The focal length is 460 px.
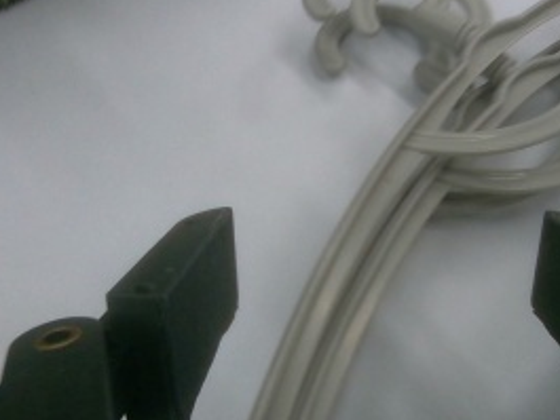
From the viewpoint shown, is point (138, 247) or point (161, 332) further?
point (138, 247)

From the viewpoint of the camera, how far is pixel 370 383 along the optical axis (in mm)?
154

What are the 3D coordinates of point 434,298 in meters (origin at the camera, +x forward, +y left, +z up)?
(0.164, -0.057, -0.033)

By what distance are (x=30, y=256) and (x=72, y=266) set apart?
1.8 cm

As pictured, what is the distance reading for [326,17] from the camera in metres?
0.227

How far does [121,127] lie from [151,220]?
0.050m

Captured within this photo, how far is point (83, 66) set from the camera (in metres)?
0.234

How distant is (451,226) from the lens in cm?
17.6

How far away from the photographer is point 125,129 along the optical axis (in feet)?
0.702

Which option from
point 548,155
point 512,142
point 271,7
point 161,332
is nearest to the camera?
point 161,332

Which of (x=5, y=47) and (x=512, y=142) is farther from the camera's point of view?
(x=5, y=47)

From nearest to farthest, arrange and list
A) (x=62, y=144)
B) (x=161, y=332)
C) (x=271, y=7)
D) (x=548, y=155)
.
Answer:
(x=161, y=332) → (x=548, y=155) → (x=62, y=144) → (x=271, y=7)

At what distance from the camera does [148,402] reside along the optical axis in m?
0.073

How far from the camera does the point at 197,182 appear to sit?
0.198 m

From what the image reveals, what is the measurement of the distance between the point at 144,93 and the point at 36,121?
48mm

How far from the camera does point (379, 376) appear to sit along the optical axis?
0.506ft

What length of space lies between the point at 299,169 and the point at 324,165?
1.1 cm

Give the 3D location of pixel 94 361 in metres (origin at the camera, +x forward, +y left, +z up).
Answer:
(0.063, 0.024, -0.020)

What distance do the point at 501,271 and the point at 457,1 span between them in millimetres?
139

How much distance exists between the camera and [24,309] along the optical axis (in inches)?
7.12

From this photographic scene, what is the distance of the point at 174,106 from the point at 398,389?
154 mm

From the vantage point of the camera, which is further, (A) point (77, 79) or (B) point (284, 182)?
(A) point (77, 79)

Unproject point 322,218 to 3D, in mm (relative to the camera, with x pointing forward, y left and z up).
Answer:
(184, -17, -3)
